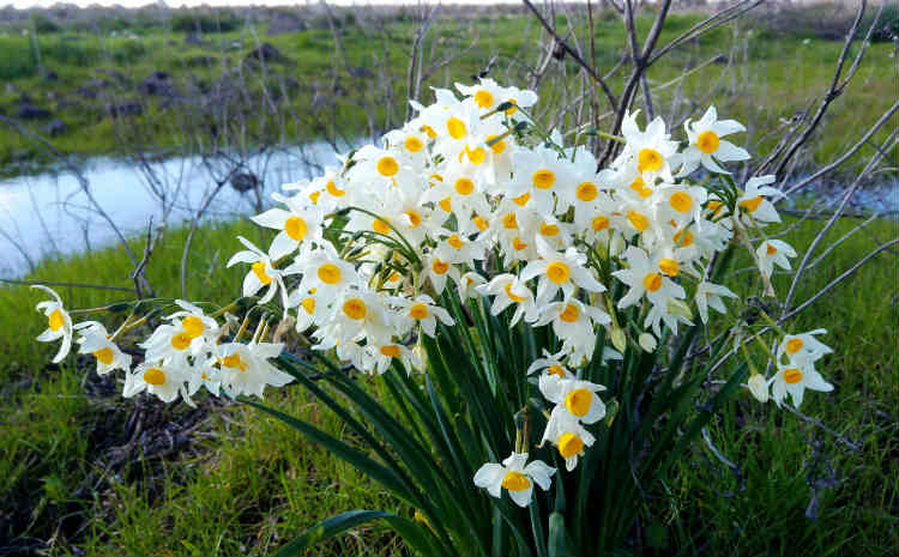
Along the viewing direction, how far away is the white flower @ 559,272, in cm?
39.9
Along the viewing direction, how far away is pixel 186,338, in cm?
41.3
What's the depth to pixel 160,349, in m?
0.413
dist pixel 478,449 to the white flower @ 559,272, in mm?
189
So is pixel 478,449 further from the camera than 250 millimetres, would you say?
yes
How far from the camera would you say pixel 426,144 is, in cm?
44.3
